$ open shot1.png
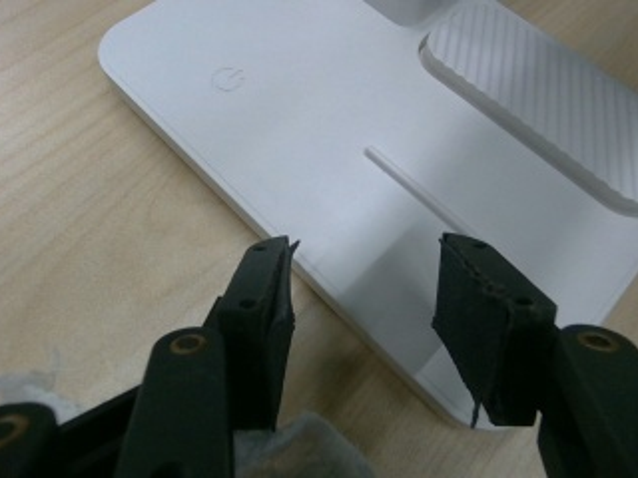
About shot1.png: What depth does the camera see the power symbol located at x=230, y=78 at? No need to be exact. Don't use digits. Fourteen centimetres
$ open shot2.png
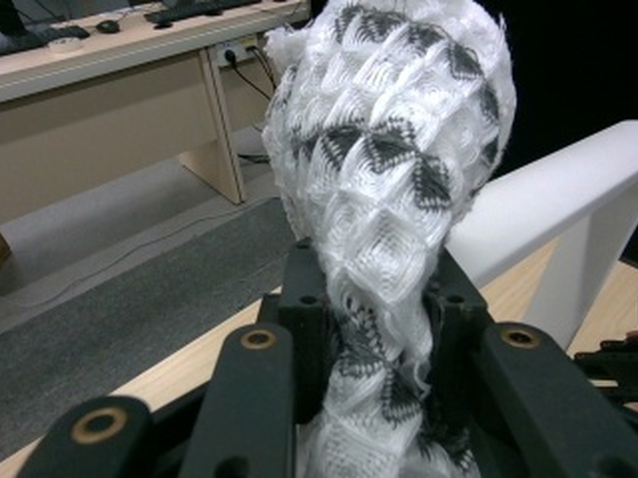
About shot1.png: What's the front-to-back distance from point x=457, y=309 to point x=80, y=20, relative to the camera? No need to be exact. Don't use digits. Eight centimetres
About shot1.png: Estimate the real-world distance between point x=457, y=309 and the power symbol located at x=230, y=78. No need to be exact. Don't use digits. Ten centimetres
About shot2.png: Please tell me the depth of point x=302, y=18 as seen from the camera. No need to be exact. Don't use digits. One hundred sixty-six centimetres
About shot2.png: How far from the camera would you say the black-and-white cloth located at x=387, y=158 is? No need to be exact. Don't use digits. Eight centimetres
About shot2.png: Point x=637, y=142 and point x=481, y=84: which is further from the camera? Point x=637, y=142
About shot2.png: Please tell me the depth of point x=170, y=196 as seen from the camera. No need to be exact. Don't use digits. Two hundred three centimetres
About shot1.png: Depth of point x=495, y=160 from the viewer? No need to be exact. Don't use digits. Fourteen centimetres
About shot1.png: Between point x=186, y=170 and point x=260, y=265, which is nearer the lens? Point x=260, y=265
